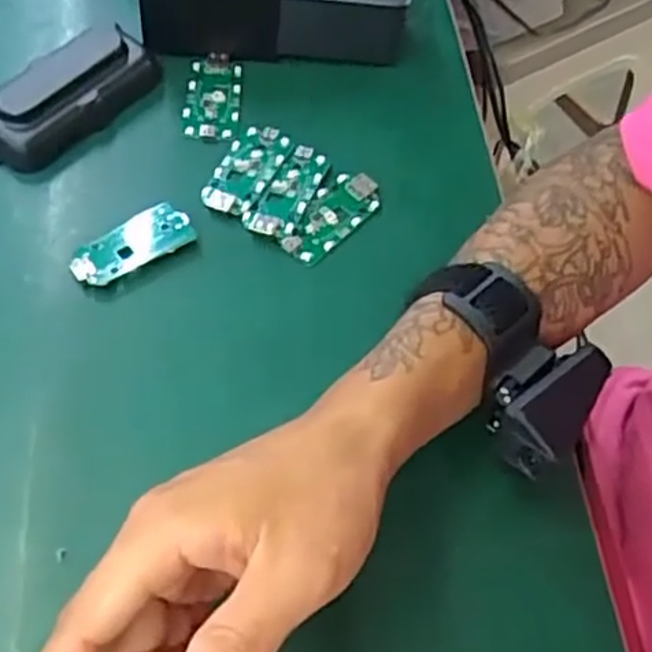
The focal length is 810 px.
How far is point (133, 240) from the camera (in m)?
0.414
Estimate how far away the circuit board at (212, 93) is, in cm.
47.8
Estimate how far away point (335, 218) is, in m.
0.435
